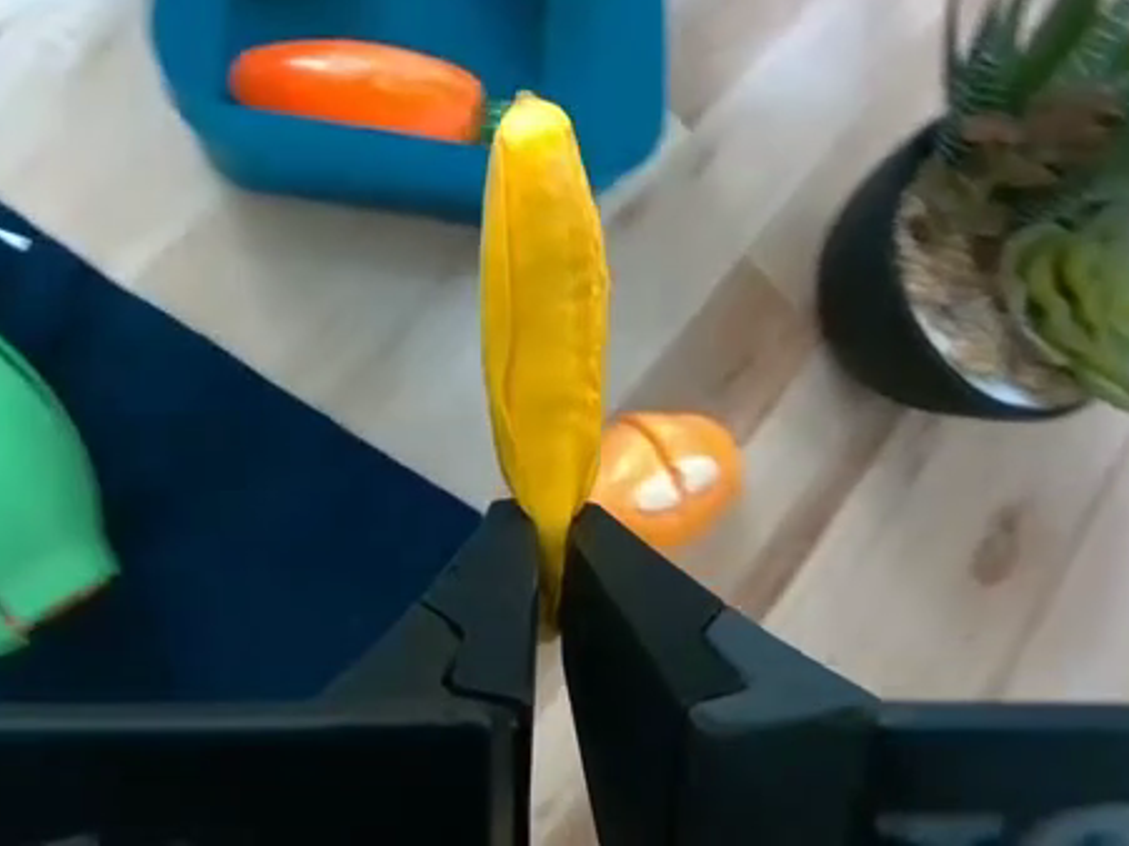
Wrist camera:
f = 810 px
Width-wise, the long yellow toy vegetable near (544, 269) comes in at 14mm.
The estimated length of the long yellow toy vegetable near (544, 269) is 61mm.
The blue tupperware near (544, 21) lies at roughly 272mm from the camera.
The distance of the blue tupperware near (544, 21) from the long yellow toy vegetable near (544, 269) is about 210mm.
